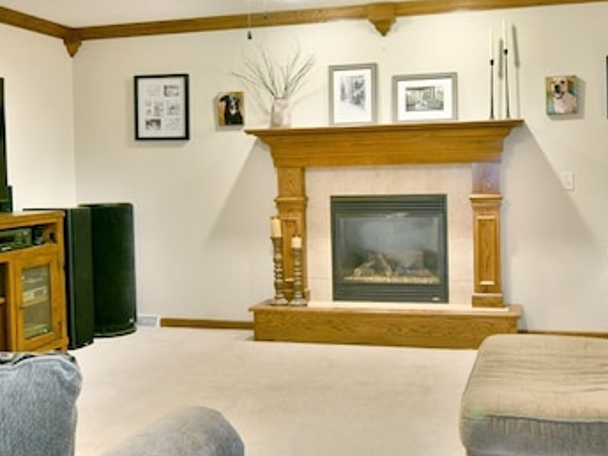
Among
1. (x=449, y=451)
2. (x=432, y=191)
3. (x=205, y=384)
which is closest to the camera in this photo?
(x=449, y=451)

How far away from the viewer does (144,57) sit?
5346 millimetres

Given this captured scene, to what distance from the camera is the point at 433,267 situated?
4691 millimetres

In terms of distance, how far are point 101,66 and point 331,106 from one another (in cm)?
196

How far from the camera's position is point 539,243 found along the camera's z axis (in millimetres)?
4461

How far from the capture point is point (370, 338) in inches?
179

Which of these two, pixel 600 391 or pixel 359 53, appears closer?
pixel 600 391

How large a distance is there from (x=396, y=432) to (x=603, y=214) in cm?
230

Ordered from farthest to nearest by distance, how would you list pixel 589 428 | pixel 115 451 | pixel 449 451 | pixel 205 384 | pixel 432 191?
pixel 432 191 > pixel 205 384 > pixel 449 451 > pixel 589 428 > pixel 115 451

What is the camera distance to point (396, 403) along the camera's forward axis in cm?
336

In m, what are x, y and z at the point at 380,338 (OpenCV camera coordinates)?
(0.53, 0.74, 4.52)

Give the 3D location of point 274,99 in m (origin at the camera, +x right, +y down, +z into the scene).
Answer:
(-0.21, -0.95, 4.90)

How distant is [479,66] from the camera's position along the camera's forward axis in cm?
449

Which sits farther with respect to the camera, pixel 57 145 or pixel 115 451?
pixel 57 145

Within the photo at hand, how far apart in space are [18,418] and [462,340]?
3602 mm

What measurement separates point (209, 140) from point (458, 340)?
2412mm

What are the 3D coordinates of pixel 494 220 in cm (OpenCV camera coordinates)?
(130, -5, 443)

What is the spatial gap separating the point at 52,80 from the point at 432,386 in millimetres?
3757

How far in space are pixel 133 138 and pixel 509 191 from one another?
9.74 feet

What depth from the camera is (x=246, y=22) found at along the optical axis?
4995 millimetres

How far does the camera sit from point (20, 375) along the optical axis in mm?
1088

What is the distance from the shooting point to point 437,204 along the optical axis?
15.2ft
